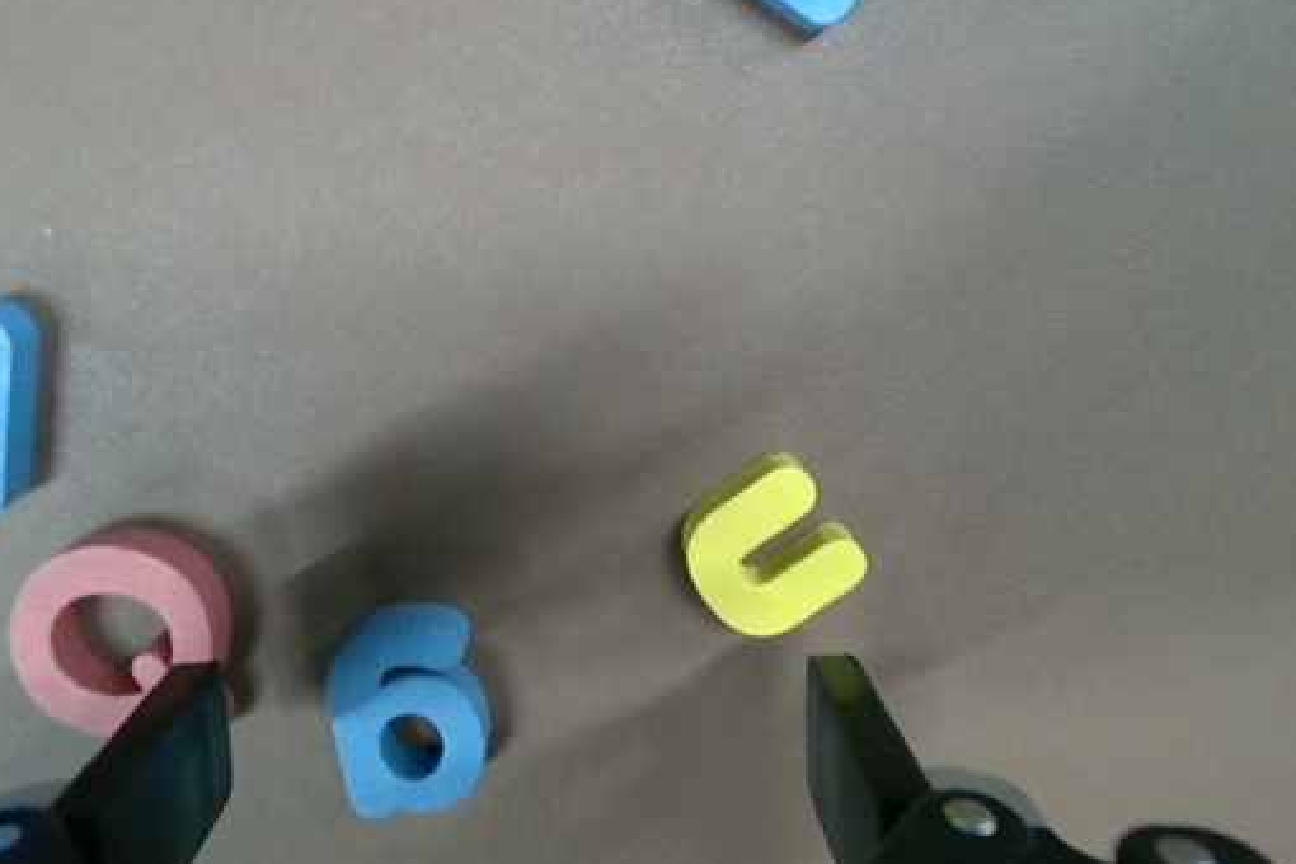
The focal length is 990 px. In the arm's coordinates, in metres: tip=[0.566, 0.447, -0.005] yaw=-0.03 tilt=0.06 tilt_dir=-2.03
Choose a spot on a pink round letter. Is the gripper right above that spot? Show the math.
Pink round letter: pixel (123, 618)
Where the gripper would land: (520, 672)
Gap right in the image: about -0.063 m
Gap up in the image: about 0.012 m
Image right, in the arm's axes = (cos(yaw), sin(yaw)) = (cos(-0.03), sin(-0.03)) = (1.000, -0.030)
Image up, in the arm's axes = (-sin(yaw), cos(yaw)) = (0.030, 1.000)
Move = gap right * image right + gap up * image up = -0.063 * (1.000, -0.030) + 0.012 * (0.030, 1.000) = (-0.063, 0.014) m
Target = tip + move = (0.566, 0.447) + (-0.063, 0.014) = (0.503, 0.461) m
Distance to move = sqrt((-0.063)^2 + 0.014^2) = 0.065 m
Lined up (within 0.02 m)? 0.065 >= 0.02, so no
